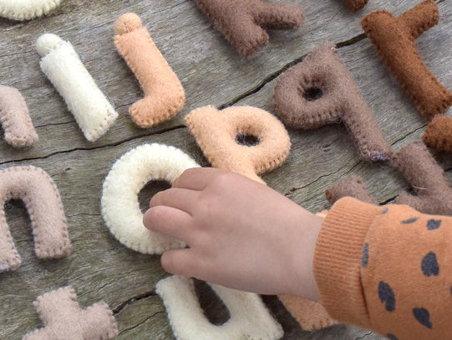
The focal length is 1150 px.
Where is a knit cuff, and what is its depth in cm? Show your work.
Position in the image: (343, 260)
Endpoints: (341, 320), (346, 197)
Span in pixels = sqrt((346 - 341)**2 + (320 - 197)**2) = 123 px
Actual span ~ 5.7 cm
Distance = focal length * actual span / span in pixels = 1150 * 5.7 / 123 = 53.3 cm
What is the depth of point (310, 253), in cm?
54.7
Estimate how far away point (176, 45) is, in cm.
66.5
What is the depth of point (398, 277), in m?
0.521
